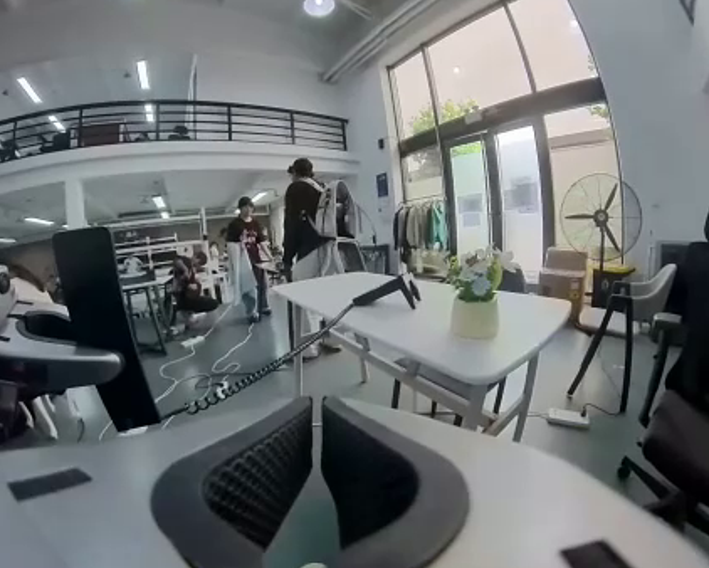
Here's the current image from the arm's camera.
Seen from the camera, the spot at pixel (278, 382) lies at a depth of 167.8 cm.
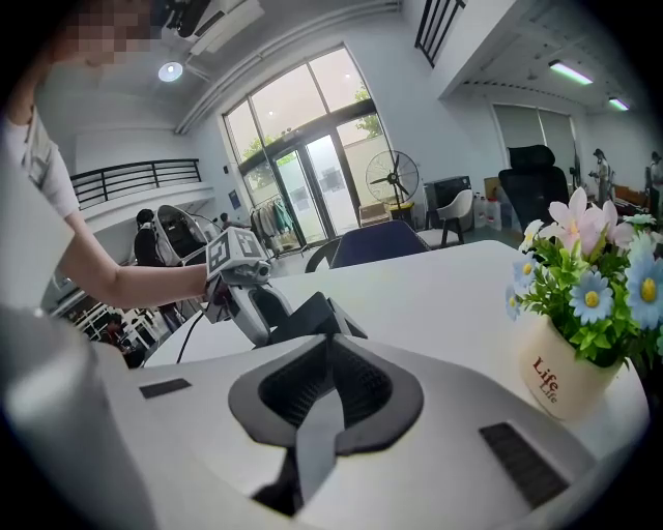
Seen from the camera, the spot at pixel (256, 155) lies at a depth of 315.1 cm.
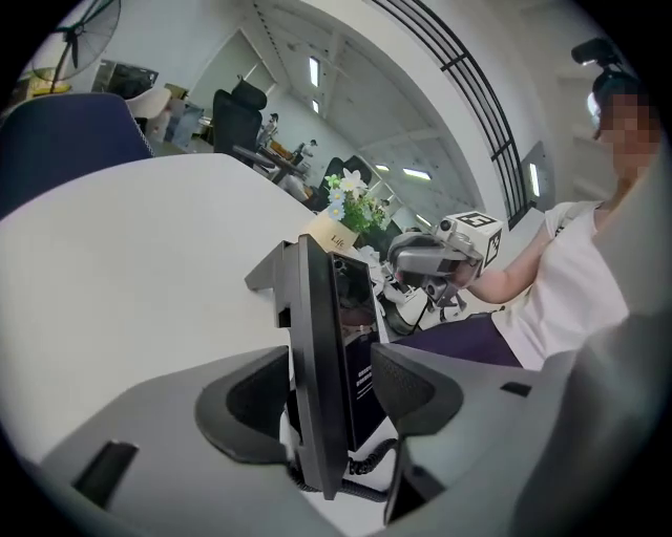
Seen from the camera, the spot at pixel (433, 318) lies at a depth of 219.8 cm.
